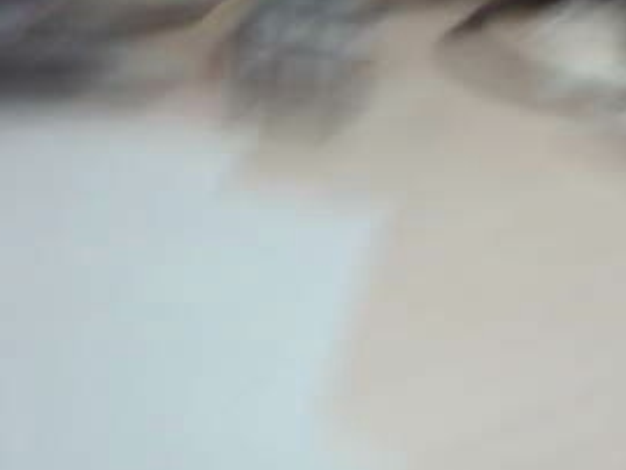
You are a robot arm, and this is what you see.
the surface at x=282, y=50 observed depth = 54 cm
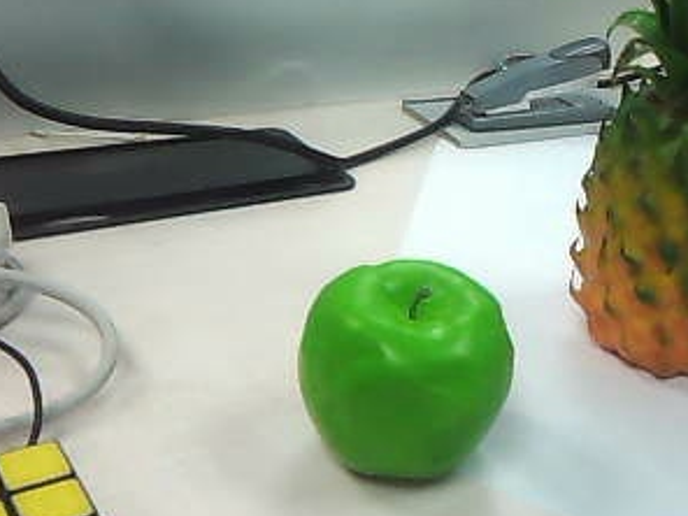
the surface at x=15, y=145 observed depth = 69 cm
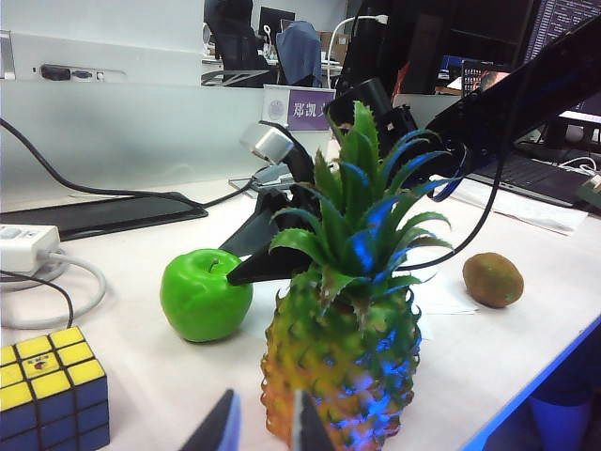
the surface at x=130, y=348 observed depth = 36 cm
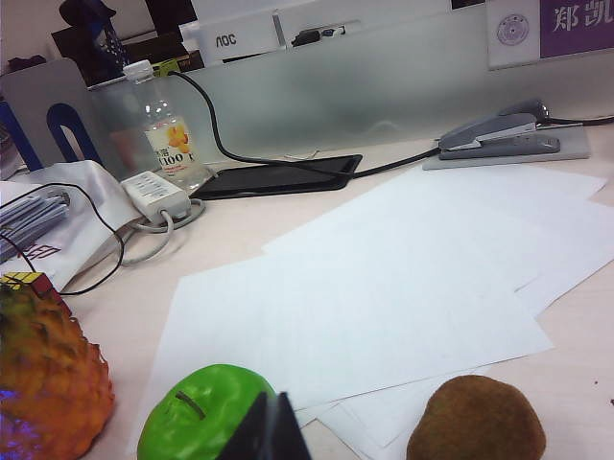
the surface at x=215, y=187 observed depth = 69 cm
